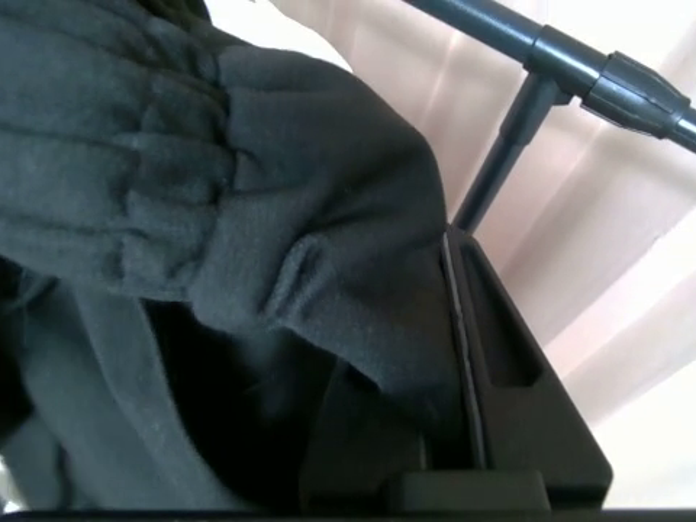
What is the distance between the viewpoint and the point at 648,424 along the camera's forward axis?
2.394ft

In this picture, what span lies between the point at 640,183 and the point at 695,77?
0.137 meters

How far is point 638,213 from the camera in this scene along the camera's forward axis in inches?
21.79

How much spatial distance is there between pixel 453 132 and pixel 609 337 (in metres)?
0.390

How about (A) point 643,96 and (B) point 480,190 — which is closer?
(A) point 643,96

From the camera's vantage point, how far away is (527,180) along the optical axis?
0.620m

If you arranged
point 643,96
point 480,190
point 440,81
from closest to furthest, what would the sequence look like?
1. point 643,96
2. point 480,190
3. point 440,81

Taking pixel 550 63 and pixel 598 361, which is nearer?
pixel 550 63

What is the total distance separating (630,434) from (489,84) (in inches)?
25.14

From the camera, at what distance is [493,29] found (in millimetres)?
272

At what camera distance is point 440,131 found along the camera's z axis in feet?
2.106

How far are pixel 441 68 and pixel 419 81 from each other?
0.120 ft

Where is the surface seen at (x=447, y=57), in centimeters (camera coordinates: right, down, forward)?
(12.5, -25.7, 58.1)

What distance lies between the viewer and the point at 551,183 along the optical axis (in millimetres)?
605

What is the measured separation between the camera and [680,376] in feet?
2.114

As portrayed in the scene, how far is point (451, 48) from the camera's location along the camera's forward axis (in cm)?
57.2

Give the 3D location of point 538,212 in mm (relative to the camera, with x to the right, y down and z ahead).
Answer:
(269, -69, 643)

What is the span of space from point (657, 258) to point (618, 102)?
1.328 ft

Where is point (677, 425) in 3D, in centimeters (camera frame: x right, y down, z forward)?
(52.2, 26.1, 69.5)

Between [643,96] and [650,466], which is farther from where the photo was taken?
[650,466]

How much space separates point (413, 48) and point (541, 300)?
0.423 meters

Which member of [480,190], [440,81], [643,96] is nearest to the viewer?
[643,96]

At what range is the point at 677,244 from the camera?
54.2 centimetres
